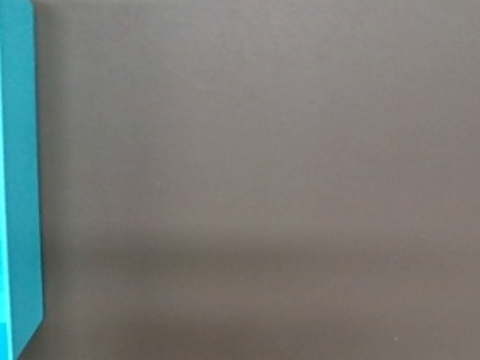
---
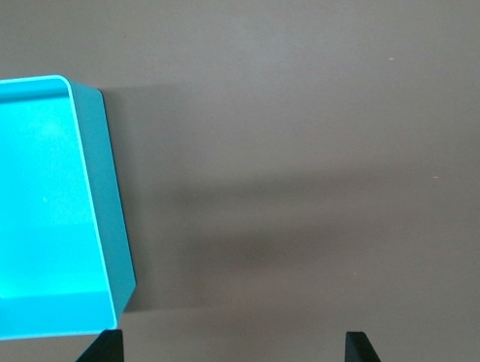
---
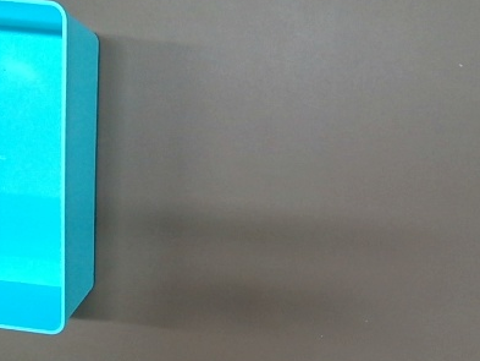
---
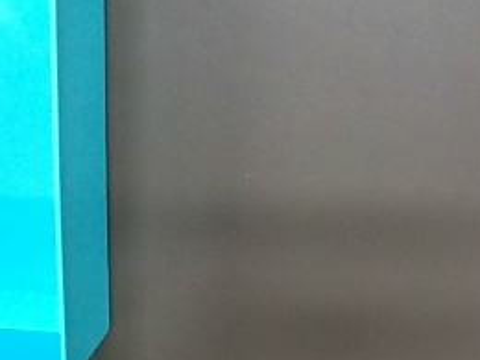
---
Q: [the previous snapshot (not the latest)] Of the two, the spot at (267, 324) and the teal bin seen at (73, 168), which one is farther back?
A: the spot at (267, 324)
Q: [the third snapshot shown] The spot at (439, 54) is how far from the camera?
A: 51.5 cm
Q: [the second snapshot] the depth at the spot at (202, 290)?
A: 58.6 cm
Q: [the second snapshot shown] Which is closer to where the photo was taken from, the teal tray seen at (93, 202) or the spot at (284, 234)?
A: the teal tray seen at (93, 202)
